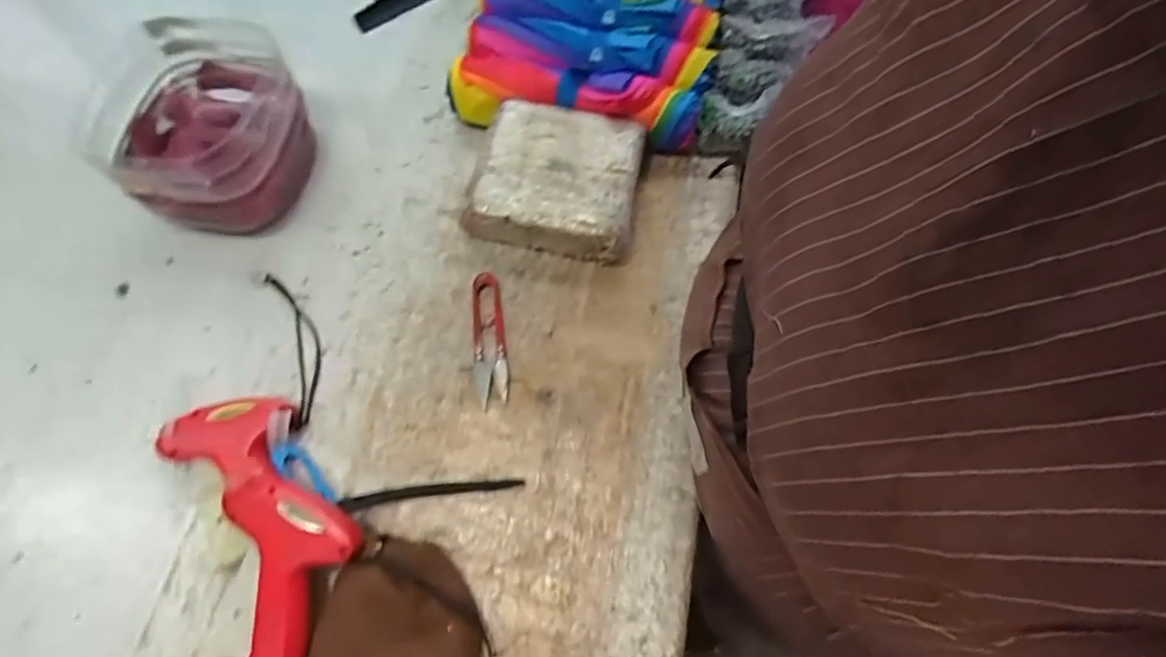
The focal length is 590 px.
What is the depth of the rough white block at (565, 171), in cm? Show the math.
Edges: (477, 163), (635, 197)
Real size ≈ 14.2 cm
Apparent size = √((635 - 477)² + (197 - 163)²) = 162 px
Depth = focal length × real size / apparent size = 590 × 14.2 / 162 = 51.7 cm
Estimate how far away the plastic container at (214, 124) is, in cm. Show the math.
Edges: (82, 136), (316, 136)
Real size ≈ 20.5 cm
Apparent size = 316 - 82 = 234 px
Depth = focal length × real size / apparent size = 590 × 20.5 / 234 = 51.7 cm
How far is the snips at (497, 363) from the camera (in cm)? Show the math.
Edges: (488, 272), (503, 402)
Real size ≈ 10.9 cm
Apparent size = √((503 - 488)² + (402 - 272)²) = 131 px
Depth = focal length × real size / apparent size = 590 × 10.9 / 131 = 49.1 cm
